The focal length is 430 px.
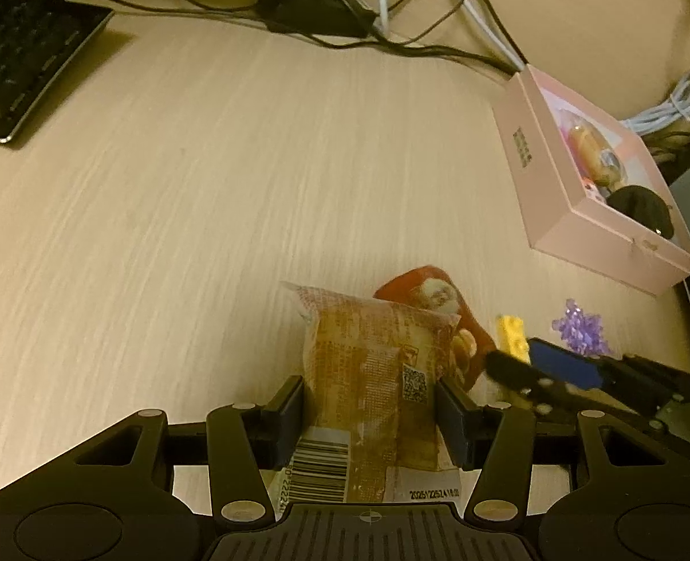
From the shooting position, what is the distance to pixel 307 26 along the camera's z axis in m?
0.330

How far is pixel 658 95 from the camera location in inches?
14.96

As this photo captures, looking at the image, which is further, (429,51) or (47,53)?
(429,51)

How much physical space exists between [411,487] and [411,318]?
2.35 inches

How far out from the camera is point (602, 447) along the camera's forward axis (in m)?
0.071

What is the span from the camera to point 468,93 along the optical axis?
0.381 m

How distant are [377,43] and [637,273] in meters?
0.307

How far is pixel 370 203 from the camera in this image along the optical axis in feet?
0.848

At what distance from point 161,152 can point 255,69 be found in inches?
4.36

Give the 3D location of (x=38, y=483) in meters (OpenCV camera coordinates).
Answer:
(-0.055, 0.035, 0.057)

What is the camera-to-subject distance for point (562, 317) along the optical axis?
0.275 metres

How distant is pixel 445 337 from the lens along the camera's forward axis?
15.6 cm

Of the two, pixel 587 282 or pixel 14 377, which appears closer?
pixel 14 377

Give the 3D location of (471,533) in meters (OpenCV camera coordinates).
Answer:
(0.018, 0.037, 0.055)

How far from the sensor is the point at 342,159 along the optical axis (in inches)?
10.65

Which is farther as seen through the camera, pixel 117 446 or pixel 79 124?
pixel 79 124

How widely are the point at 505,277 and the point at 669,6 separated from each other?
362 mm
